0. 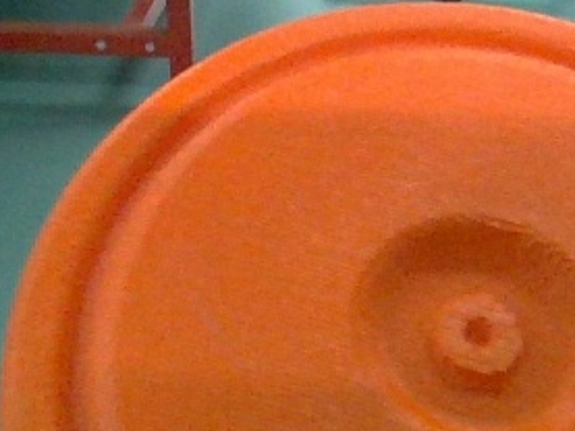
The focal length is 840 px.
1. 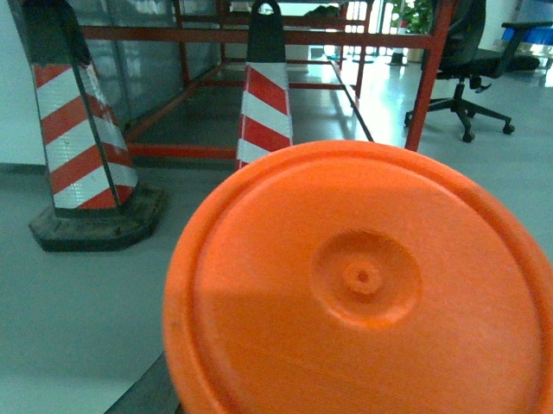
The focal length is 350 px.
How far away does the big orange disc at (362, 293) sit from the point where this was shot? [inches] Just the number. 3.0
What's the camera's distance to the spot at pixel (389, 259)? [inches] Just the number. 3.1
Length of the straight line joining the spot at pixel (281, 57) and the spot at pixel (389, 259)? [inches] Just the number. 37.9
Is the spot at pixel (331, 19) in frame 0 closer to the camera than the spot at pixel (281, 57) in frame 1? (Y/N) Y
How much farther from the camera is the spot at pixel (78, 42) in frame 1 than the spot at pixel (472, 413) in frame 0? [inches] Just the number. 32.7
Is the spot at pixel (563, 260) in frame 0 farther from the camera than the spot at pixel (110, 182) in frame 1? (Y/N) N
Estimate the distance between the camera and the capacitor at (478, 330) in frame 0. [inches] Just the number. 2.9
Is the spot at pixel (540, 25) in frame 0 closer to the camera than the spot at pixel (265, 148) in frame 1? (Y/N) Y
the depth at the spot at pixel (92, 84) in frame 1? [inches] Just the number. 38.0
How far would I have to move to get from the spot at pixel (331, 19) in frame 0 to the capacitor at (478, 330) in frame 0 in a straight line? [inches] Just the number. 1.2
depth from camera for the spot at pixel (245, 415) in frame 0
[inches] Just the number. 2.9
